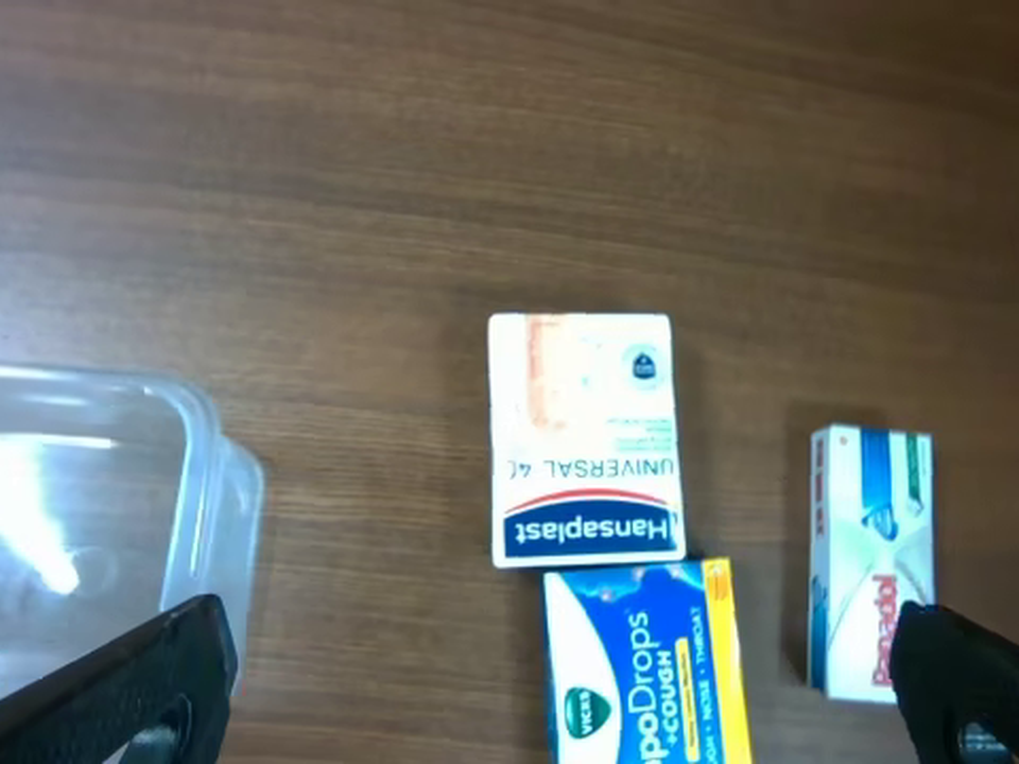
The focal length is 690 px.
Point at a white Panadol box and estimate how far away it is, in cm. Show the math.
Position in the image: (867, 557)
Endpoints: (871, 703), (874, 429)
Size in the image = sqrt((874 - 871)^2 + (703 - 429)^2) = 274 px
True size ≈ 12.1 cm
Depth = focal length * true size / size in the image = 690 * 12.1 / 274 = 30.5 cm
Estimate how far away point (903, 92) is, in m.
0.411
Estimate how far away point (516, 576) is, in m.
0.310
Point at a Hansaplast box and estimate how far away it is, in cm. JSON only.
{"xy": [584, 442], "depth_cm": 29.1}
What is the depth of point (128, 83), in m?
0.340
